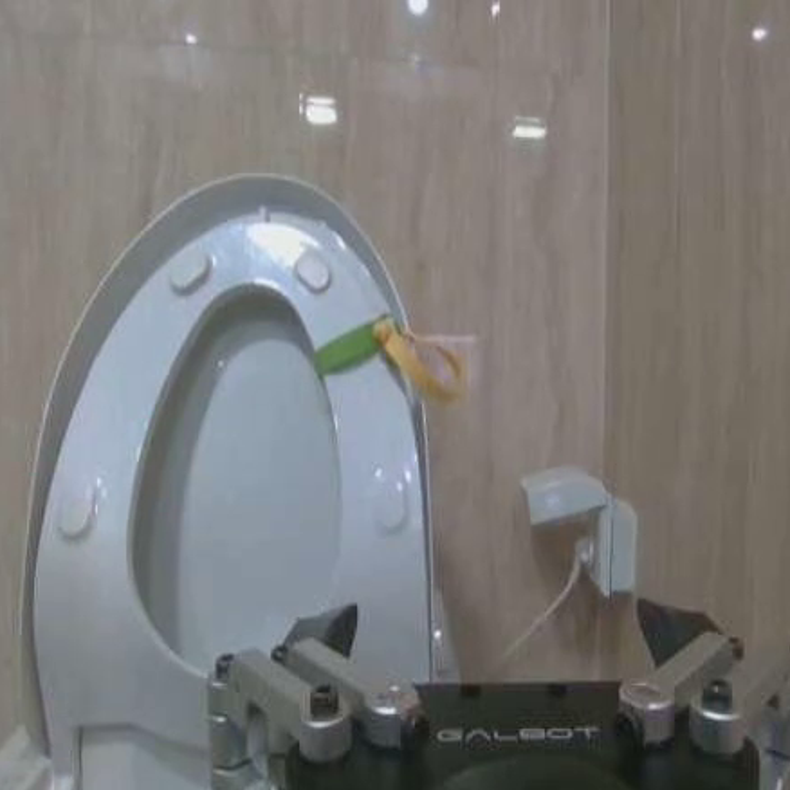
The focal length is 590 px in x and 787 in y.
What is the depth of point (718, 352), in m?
0.609
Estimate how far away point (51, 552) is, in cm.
53.7
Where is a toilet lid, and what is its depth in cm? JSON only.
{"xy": [226, 495], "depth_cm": 62.3}
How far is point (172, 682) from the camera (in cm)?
55.4
